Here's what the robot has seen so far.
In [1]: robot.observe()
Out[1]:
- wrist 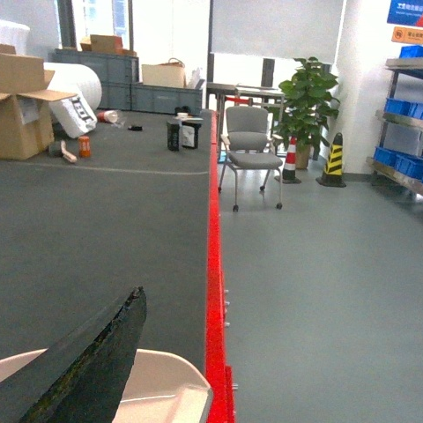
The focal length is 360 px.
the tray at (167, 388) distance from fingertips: 22 cm
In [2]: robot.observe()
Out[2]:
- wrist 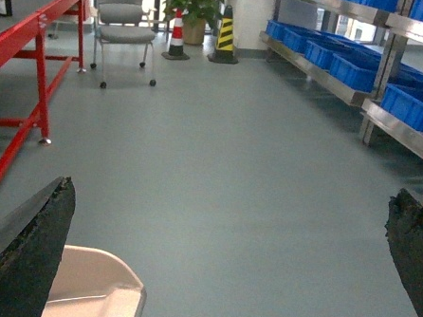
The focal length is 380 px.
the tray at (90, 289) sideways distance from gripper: left: 8 cm
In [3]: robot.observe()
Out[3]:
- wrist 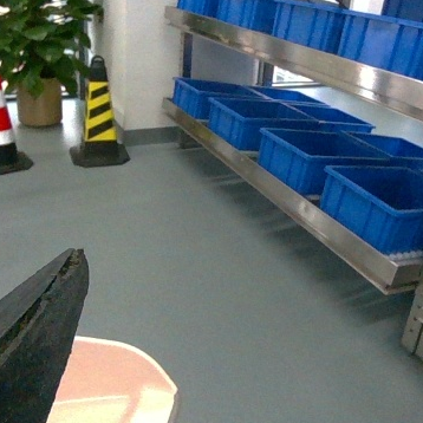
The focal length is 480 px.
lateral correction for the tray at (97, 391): left
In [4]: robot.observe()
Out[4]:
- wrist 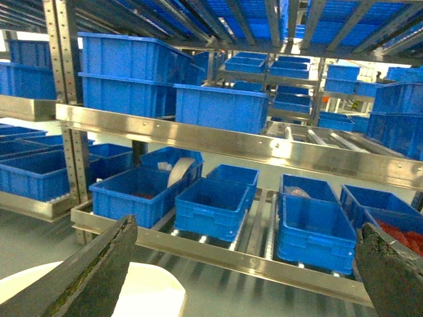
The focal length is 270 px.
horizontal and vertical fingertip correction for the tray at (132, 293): left: 9 cm and down: 18 cm
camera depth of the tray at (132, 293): 27 cm
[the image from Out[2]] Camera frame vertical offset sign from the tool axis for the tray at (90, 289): down
